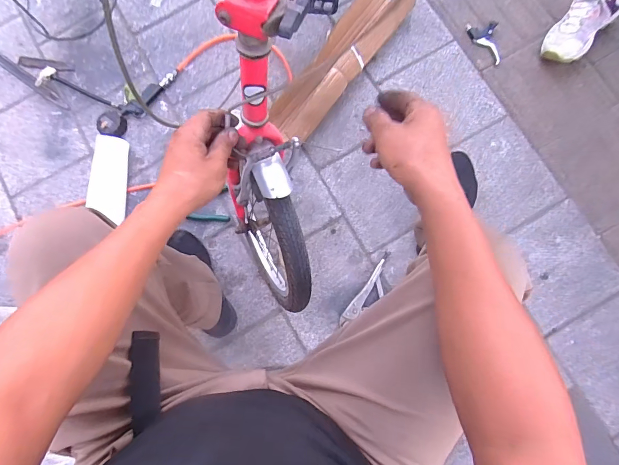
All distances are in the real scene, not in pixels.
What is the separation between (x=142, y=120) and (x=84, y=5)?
390mm

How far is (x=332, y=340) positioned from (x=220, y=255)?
0.490 m

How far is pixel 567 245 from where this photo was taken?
0.853 metres

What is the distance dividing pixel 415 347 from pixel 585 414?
72.1 cm

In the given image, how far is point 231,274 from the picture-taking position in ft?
2.998

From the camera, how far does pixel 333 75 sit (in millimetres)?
870

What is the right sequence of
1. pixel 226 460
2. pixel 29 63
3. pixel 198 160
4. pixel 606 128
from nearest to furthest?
pixel 226 460 < pixel 198 160 < pixel 606 128 < pixel 29 63

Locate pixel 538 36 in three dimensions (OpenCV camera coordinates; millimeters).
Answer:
(578, -496, 916)

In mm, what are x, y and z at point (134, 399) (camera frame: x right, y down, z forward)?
(-203, 193, 421)

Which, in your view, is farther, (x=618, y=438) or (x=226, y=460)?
(x=618, y=438)

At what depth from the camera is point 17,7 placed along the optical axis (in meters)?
1.050

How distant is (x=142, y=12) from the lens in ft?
3.363

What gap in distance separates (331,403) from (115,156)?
0.822 m

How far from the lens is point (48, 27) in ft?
3.446

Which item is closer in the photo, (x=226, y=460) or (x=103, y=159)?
(x=226, y=460)

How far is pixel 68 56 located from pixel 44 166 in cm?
33.4

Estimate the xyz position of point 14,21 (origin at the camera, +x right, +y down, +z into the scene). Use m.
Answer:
(-0.850, -0.609, 1.046)

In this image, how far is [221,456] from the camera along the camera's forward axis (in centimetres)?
26.3

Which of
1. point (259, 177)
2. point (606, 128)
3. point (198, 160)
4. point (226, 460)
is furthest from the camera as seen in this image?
point (606, 128)

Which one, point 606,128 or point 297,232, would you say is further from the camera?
point 606,128

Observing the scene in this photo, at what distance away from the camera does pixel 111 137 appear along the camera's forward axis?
927 millimetres

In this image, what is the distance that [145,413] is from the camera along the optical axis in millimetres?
413

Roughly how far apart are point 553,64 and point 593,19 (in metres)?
0.109
